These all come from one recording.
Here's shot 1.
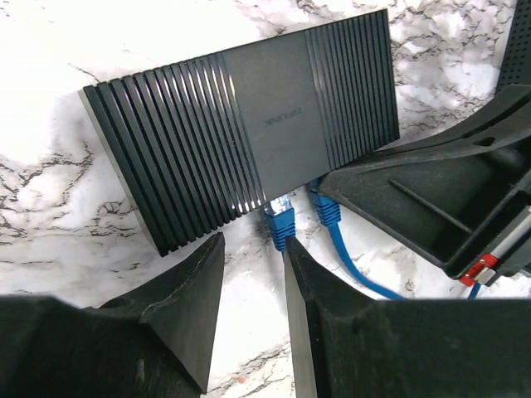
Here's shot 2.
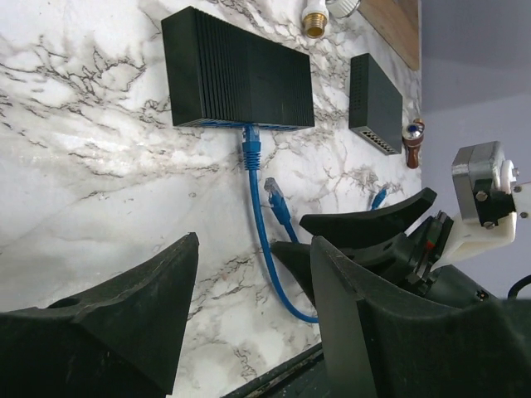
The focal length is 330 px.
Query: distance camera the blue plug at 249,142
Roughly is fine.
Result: 10 inches.
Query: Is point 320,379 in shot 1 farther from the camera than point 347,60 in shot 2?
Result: No.
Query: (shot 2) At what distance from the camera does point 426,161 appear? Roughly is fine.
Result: 31 inches.
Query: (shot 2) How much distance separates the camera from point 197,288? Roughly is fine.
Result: 9 inches.
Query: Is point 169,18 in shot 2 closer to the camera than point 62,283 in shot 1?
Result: No.
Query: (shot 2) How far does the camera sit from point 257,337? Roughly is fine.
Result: 11 inches.
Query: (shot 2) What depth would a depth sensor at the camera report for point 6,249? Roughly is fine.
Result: 6 inches.
